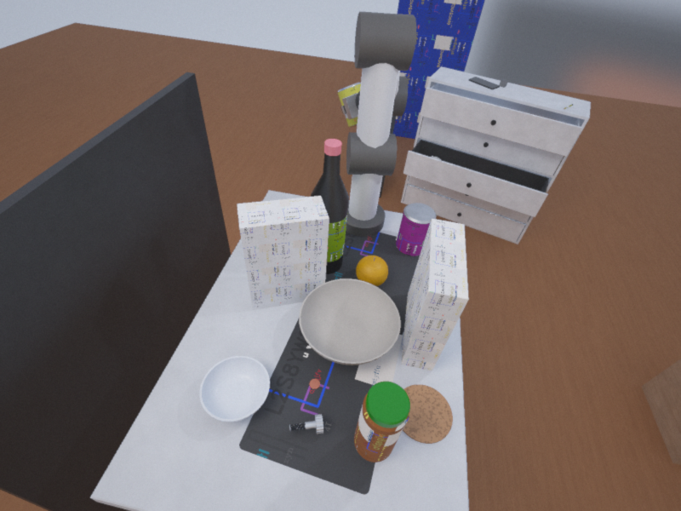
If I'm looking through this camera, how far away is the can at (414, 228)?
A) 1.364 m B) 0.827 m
B

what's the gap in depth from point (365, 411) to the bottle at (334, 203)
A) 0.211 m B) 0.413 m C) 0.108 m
A

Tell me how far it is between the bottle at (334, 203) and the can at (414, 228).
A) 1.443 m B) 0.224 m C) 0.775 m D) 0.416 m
B

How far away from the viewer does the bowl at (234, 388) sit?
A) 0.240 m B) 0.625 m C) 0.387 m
B

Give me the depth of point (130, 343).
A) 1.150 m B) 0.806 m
B

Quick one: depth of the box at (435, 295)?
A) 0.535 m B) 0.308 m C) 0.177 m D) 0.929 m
A

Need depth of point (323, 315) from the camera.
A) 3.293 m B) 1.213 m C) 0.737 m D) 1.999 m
C

